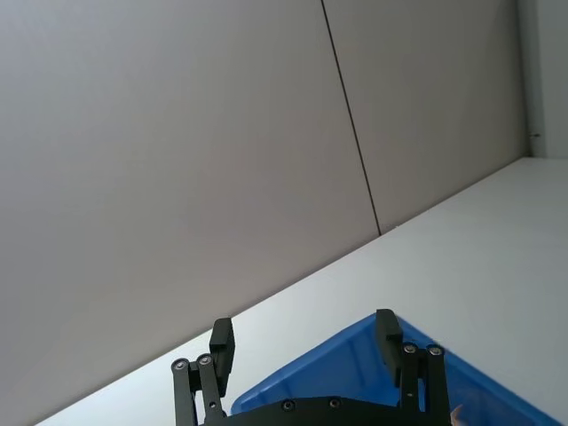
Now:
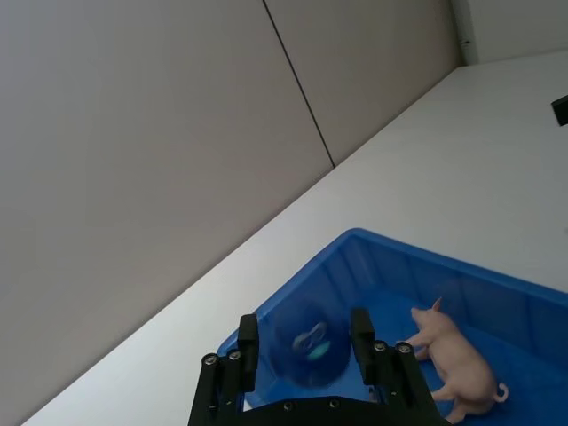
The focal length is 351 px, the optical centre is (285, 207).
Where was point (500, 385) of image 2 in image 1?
out of view
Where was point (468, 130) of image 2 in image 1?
[523, 227]
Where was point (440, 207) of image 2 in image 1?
[479, 303]
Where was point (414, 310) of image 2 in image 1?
hidden
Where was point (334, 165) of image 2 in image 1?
[380, 233]
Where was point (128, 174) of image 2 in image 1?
[189, 212]
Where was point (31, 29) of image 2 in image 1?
[141, 83]
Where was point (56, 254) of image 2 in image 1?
[114, 271]
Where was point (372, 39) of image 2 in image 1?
[438, 120]
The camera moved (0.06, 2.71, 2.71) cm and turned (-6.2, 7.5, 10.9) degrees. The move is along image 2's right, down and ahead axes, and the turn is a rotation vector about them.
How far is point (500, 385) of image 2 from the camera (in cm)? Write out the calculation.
In image 1: out of view, so can't triangulate
Depth: about 23.1 cm
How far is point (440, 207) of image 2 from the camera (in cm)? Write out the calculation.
In image 1: (479, 303)
Lens distortion: small
Corrected for the turn = (479, 303) rotated by (6.2, -7.5, -10.9) degrees = (430, 228)
Disparity in y = 228 - 207 = 21 px
Pixels from centre = 228 - 207 = 21 px
Depth = (focal length * move down - pixels from centre * move ahead) / disparity = (351 * 2.71 - 21 * 2.71) / 21 = (951.21 - 56.91) / 21 = 894.3 / 21 = 42.6 cm
